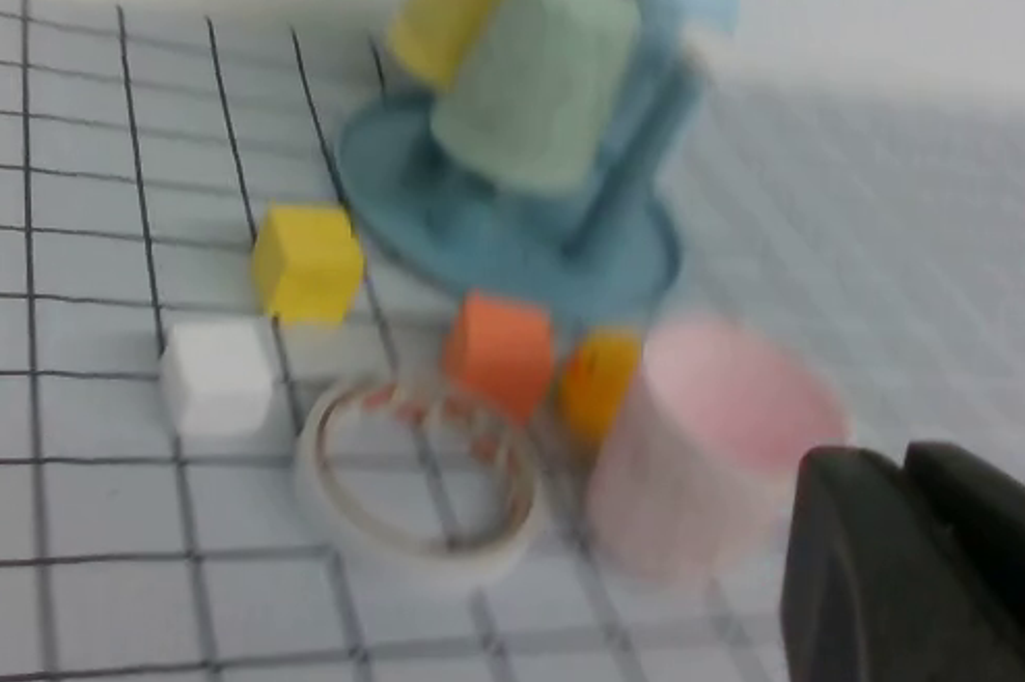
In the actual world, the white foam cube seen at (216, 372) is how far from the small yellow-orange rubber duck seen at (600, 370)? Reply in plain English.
The distance separating the white foam cube seen at (216, 372) and the small yellow-orange rubber duck seen at (600, 370) is roughly 6.1 in.

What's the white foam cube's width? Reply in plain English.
The white foam cube is roughly 1.6 in across.

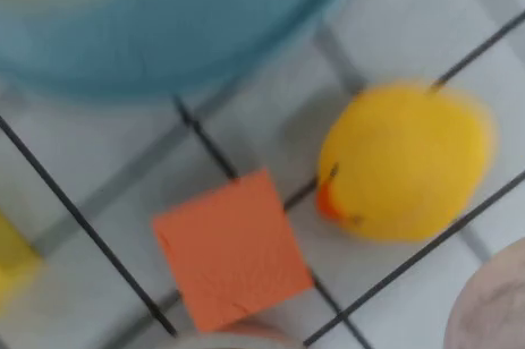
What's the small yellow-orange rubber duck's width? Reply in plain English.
The small yellow-orange rubber duck is roughly 1.9 in across.

